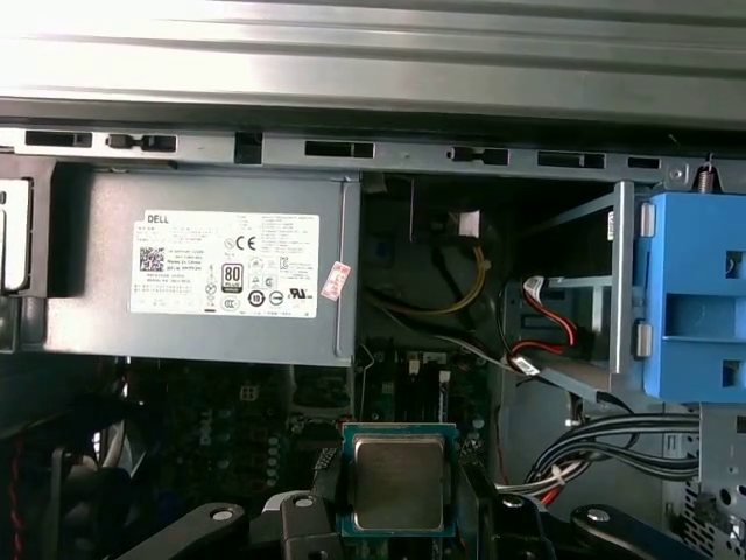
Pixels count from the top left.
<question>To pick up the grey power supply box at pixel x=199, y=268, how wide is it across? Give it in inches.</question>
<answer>roughly 3.1 inches</answer>
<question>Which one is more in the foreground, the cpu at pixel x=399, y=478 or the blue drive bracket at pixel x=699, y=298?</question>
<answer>the cpu</answer>
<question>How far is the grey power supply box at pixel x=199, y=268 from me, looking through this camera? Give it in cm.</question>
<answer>roughly 19.1 centimeters</answer>
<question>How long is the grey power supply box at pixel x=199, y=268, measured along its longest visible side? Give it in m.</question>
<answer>roughly 0.120 meters</answer>
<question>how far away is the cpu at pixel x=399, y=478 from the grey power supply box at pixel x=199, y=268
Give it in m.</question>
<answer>roughly 0.114 meters</answer>
